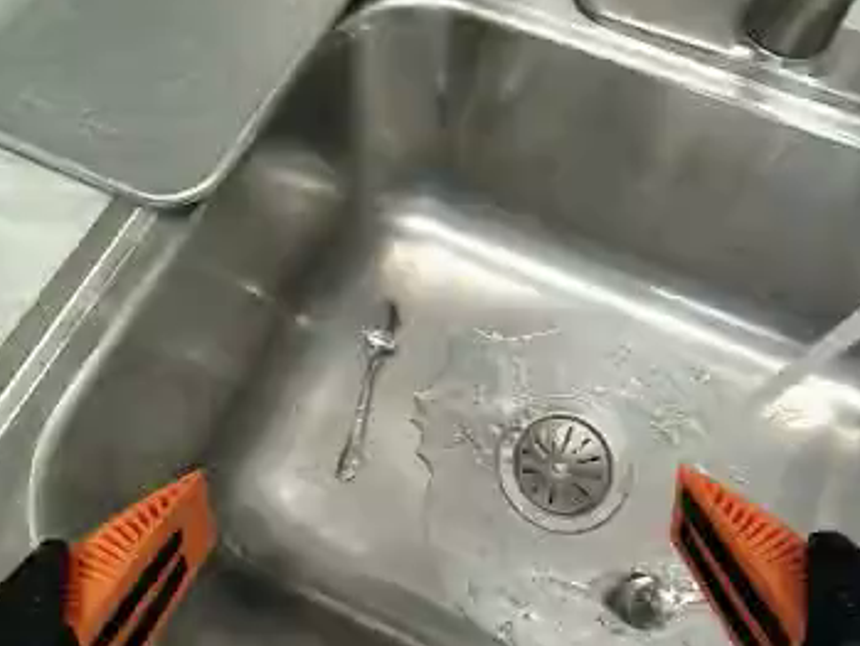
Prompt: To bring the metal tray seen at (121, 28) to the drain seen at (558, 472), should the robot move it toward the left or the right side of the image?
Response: right

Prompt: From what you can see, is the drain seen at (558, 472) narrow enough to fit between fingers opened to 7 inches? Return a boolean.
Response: true

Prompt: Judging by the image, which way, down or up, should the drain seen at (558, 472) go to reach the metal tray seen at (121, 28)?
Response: up

